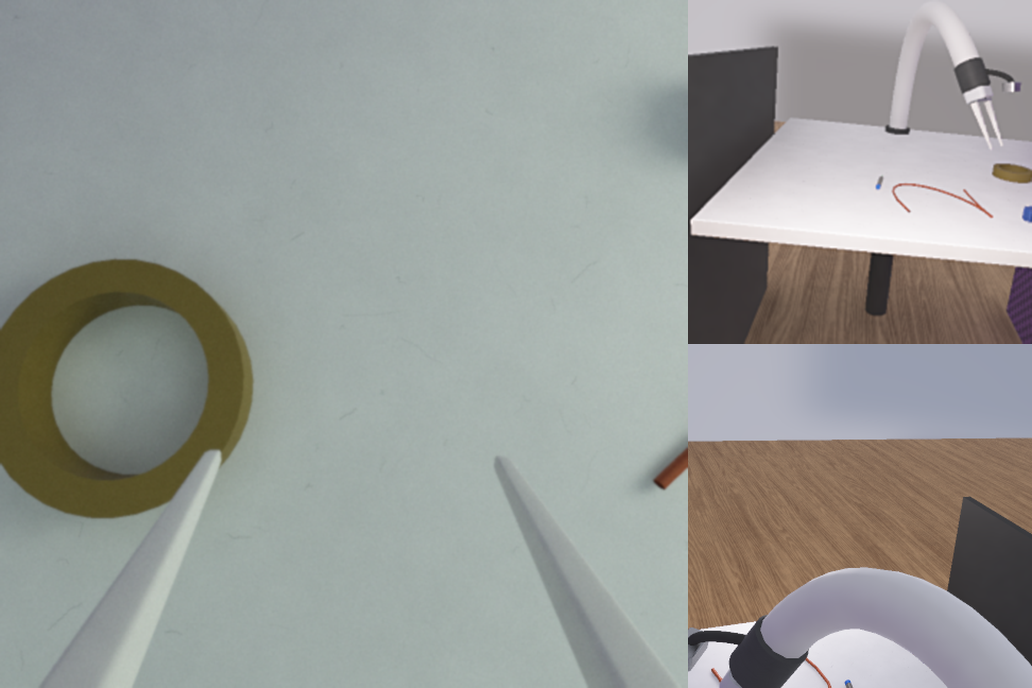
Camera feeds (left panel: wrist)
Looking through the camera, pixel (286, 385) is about 22.5 cm away.
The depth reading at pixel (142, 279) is 20.7 cm.
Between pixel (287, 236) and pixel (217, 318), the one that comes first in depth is pixel (217, 318).
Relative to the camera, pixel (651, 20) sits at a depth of 25.8 cm.
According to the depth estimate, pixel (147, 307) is 22.9 cm from the camera.
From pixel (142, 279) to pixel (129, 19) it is 14.9 cm.
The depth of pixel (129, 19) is 25.3 cm.
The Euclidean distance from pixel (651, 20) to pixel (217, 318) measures 26.9 cm.
